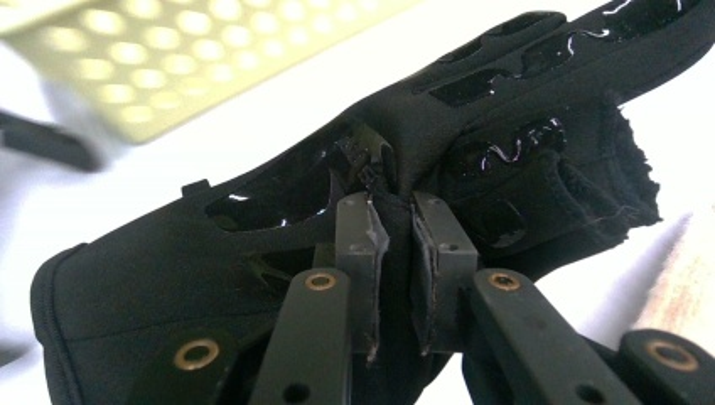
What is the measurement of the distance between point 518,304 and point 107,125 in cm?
23.2

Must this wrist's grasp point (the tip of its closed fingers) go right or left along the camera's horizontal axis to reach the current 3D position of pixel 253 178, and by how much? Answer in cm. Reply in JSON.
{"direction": "left", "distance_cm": 4.9}

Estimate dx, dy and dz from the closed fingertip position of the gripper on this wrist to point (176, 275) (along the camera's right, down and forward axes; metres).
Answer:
(-0.066, 0.017, 0.003)

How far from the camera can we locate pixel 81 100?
0.21 m

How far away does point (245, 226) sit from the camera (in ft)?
0.43

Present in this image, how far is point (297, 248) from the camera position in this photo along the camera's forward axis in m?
0.12

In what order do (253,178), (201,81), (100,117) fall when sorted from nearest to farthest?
(253,178) < (201,81) < (100,117)

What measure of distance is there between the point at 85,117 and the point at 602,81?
0.25m

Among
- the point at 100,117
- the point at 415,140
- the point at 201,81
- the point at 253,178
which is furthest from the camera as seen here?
the point at 100,117

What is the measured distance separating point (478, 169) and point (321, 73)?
0.440 feet

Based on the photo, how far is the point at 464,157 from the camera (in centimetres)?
11.5

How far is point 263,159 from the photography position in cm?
19.4

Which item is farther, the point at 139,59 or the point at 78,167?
the point at 78,167

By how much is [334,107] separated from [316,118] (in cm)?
1.3

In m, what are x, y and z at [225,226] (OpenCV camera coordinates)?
(-0.047, 0.009, 0.132)

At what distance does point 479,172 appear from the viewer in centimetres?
11.4

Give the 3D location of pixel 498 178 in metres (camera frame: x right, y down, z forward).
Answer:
(0.044, -0.007, 0.113)

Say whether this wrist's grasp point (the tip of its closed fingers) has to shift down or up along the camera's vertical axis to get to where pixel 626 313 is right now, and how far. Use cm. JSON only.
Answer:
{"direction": "down", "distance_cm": 4.1}

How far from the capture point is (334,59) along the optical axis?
219 mm

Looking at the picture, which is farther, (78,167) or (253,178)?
(78,167)

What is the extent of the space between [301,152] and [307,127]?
2.49 inches

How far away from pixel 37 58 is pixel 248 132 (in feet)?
0.29

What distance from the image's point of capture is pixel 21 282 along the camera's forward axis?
173 millimetres

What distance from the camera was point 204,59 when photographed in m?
0.18

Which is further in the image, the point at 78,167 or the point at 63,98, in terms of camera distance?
the point at 63,98

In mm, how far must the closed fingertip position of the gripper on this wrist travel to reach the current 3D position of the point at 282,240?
36

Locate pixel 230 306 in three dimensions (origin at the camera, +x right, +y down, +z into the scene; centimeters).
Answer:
(-3.7, 3.0, 10.7)
